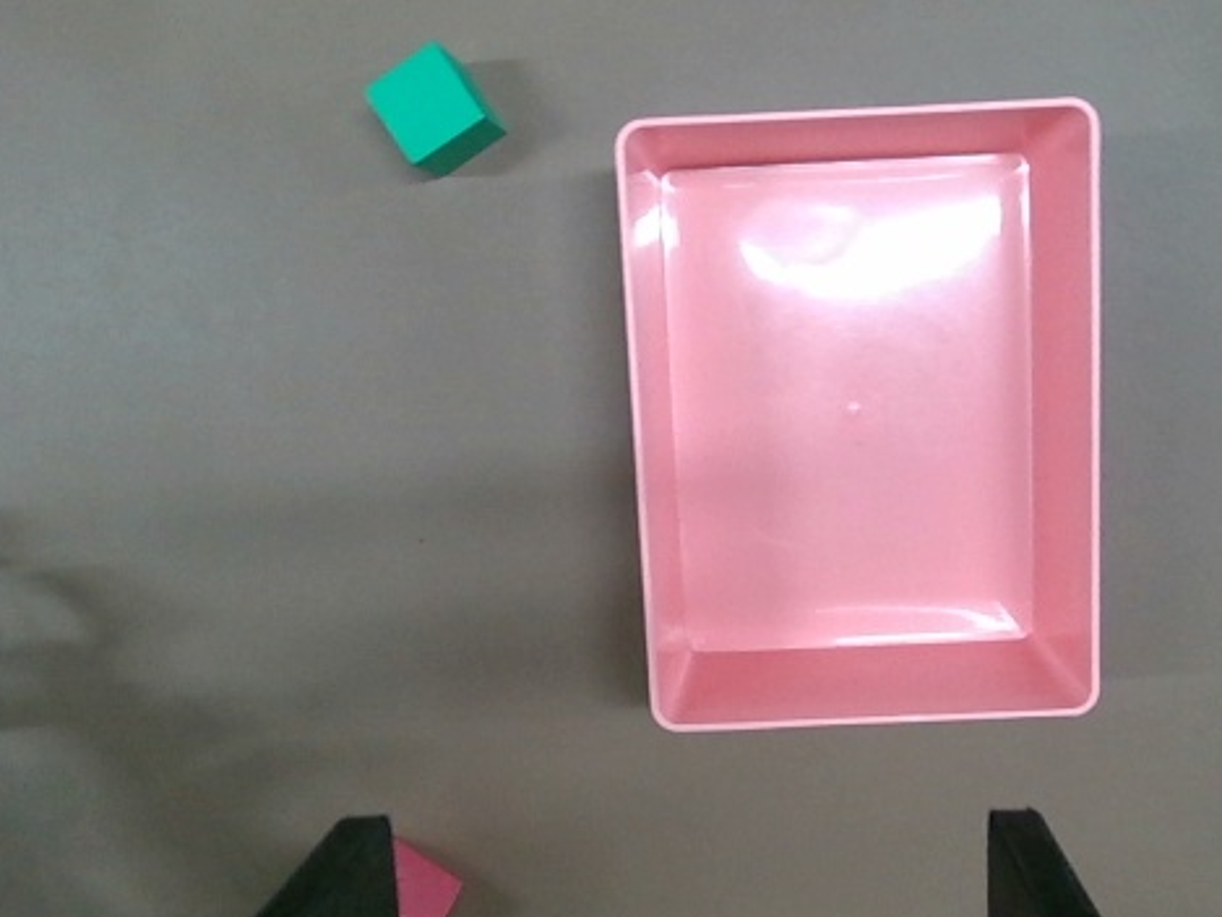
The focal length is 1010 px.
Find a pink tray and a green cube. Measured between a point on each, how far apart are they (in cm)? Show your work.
Pink tray: pixel (866, 287), depth: about 60.7 cm
Green cube: pixel (431, 105), depth: about 55.0 cm
Difference in the image plane: about 26.0 cm
Depth difference = 60.7 - 55.0 = 5.7 cm
Distance = sqrt(difference in the image plane^2 + depth difference^2) = sqrt(26.0^2 + 5.7^2) = 26.6 cm
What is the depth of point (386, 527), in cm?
63.5
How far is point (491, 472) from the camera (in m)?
0.629
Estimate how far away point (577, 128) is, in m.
0.598
